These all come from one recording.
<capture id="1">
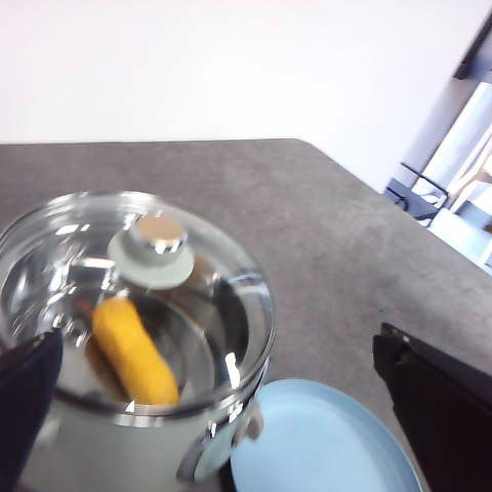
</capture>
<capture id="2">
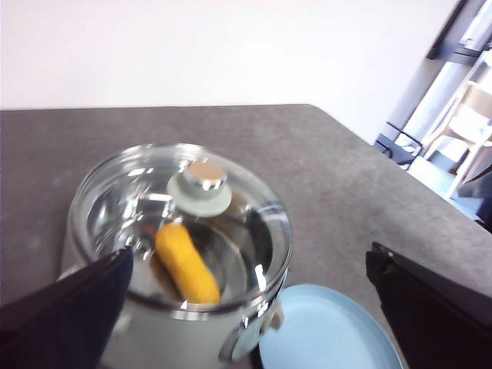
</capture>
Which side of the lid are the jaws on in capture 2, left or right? Right.
